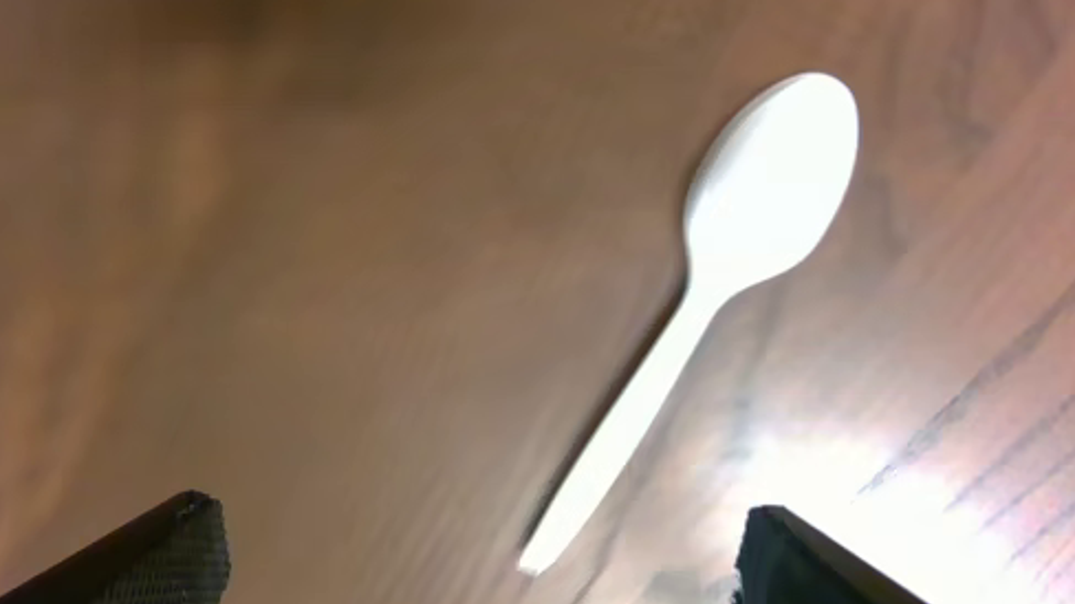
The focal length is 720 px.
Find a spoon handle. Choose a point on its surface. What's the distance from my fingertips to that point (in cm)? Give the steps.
Where the fingertips would meet: pixel (476, 557), depth ≈ 9.5 cm
Spoon handle: pixel (613, 441), depth ≈ 21.3 cm
Ahead = object depth - fingertip depth = 21.3 - 9.5 = 11.8 cm
Right of the fingertips ≈ 4.1 cm
Down from the fingertips ≈ 0.9 cm
Distance = √(ahead² + right² + down²) = √(11.8² + 4.1² + 0.9²) = 12.5 cm
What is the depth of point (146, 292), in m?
0.212
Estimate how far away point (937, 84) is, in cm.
18.8
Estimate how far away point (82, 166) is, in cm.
20.5
